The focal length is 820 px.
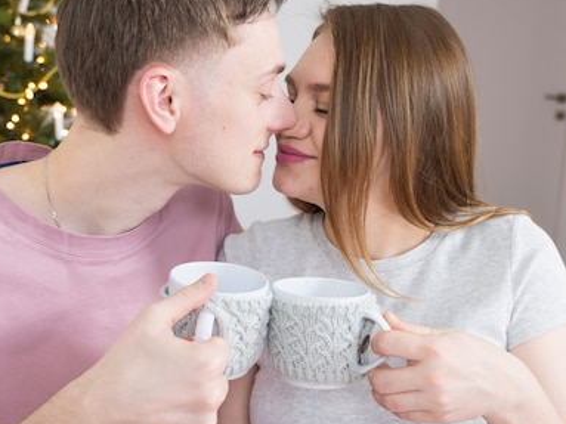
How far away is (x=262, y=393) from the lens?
116 centimetres

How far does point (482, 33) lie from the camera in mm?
5023

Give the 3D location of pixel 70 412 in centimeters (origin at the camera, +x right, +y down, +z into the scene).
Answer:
(-21, 20, 79)

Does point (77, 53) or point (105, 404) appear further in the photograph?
point (77, 53)

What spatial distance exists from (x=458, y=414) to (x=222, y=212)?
55cm

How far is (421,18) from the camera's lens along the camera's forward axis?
1210 mm

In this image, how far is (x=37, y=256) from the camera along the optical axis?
104 centimetres

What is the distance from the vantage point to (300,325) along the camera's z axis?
85cm

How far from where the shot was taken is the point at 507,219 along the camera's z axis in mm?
1210

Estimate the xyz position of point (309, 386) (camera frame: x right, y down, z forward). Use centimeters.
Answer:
(3, 19, 90)

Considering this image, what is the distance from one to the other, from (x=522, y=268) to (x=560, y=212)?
4242 mm

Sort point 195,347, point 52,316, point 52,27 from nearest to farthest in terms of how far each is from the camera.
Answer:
1. point 195,347
2. point 52,316
3. point 52,27

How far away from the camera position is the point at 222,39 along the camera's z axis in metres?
1.06

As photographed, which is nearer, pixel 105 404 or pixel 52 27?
pixel 105 404

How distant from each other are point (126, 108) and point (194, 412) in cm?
46

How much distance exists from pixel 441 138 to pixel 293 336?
1.58ft

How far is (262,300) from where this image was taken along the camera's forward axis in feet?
2.74

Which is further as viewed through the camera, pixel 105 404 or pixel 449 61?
pixel 449 61

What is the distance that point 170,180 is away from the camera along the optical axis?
1.11 meters

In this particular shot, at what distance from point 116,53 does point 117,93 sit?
0.05 metres

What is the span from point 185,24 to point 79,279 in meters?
0.35

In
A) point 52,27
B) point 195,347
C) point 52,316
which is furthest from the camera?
point 52,27

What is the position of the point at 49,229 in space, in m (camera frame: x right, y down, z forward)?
(-0.30, 0.02, 1.05)
